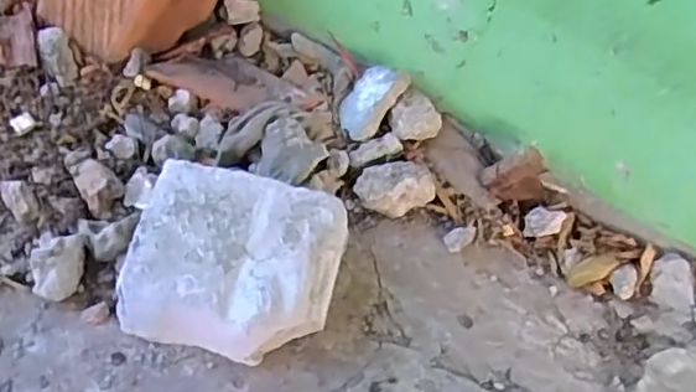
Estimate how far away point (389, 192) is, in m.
0.92
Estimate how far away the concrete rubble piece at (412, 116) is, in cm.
98.7
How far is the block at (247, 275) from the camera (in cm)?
82.7
